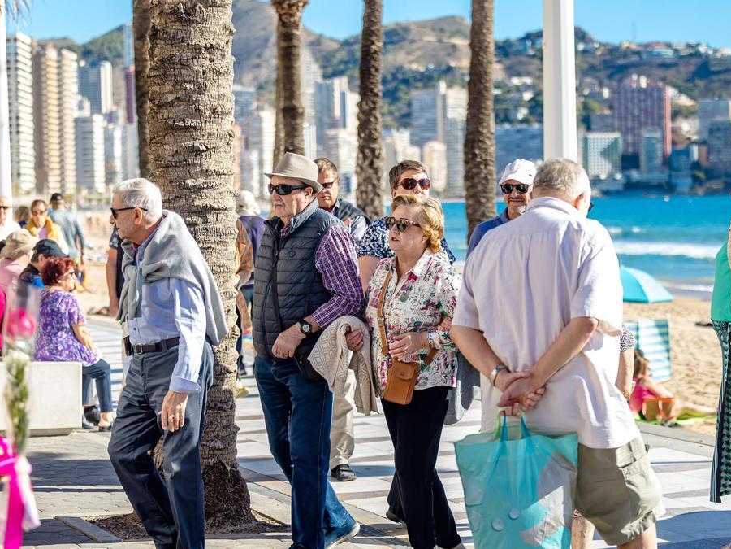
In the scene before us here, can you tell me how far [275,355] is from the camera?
18.5 feet

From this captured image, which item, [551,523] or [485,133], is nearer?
[551,523]

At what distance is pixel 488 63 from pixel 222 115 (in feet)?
35.6

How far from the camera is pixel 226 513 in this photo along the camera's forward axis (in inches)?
248

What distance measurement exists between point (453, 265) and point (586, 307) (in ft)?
6.27

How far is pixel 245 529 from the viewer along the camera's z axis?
6.24m

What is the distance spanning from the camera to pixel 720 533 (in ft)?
20.0

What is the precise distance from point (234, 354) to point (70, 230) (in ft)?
30.8

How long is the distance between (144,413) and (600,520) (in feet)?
7.01

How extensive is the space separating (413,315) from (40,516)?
2546mm

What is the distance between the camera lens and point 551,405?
4130 millimetres

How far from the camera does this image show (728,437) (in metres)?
5.91

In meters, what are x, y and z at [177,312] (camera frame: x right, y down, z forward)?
(-0.81, 0.16, 4.98)

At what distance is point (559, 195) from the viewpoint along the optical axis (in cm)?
427

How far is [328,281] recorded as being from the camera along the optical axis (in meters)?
5.63

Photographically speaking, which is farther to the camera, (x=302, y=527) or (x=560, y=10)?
(x=560, y=10)

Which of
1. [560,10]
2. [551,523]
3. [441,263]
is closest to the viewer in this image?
[551,523]

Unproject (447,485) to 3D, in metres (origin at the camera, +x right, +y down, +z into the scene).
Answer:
(0.53, 1.36, 7.46)

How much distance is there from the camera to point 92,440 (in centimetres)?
907

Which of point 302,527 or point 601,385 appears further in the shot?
point 302,527

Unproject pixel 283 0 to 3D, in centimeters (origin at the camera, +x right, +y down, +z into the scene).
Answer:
(-127, -426, 1801)

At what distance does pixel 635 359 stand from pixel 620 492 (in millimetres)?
7646

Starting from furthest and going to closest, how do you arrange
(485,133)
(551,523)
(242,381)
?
(485,133) → (242,381) → (551,523)
